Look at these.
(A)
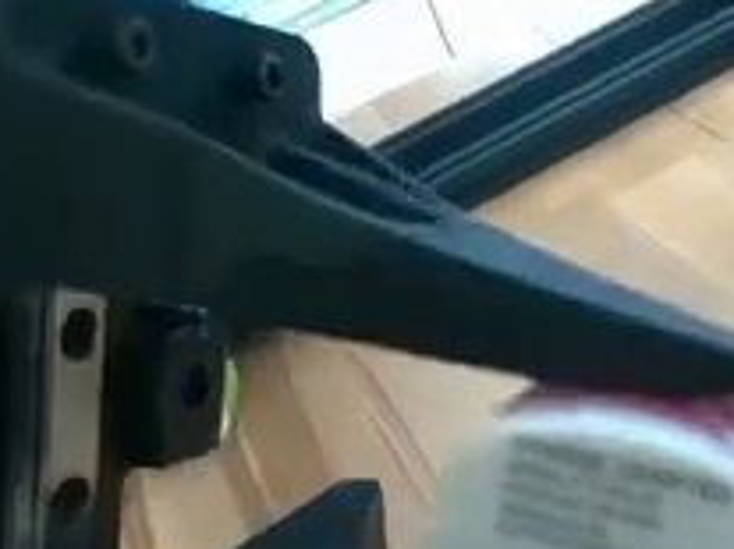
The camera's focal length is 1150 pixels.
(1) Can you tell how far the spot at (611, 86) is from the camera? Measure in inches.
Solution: 21.6 inches
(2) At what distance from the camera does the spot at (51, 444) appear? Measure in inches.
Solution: 5.3 inches
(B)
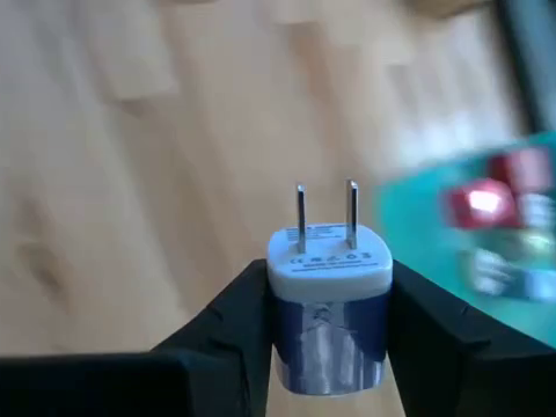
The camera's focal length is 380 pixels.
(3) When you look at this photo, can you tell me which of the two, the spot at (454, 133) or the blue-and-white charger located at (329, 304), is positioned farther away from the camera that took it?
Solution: the spot at (454, 133)
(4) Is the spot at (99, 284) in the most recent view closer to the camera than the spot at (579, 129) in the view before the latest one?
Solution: yes
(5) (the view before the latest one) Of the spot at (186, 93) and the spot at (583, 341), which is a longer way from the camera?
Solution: the spot at (186, 93)
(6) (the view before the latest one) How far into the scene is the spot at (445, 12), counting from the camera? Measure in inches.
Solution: 122.2 inches
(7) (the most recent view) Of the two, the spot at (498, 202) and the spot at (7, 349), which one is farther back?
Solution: the spot at (498, 202)
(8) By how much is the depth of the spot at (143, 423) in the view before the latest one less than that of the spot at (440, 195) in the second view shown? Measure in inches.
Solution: 6.5 inches
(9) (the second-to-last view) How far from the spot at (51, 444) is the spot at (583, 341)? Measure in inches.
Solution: 2.5 inches
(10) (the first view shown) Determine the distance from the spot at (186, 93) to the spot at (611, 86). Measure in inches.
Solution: 17.7 inches
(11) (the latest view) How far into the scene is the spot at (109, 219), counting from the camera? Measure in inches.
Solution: 7.7 inches
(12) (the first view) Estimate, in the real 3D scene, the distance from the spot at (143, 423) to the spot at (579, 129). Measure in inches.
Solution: 16.7 inches
